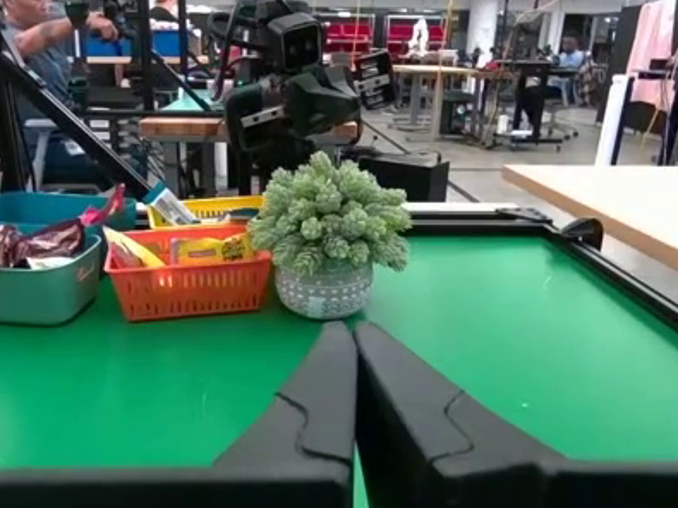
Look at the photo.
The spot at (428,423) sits 6.8 cm from the camera.
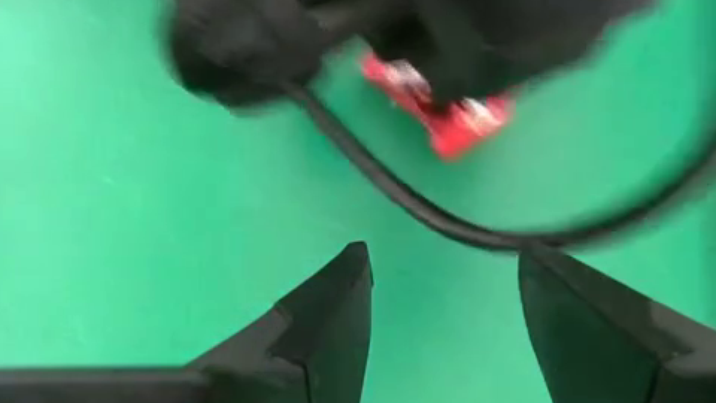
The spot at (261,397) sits 4.5 cm from the camera.
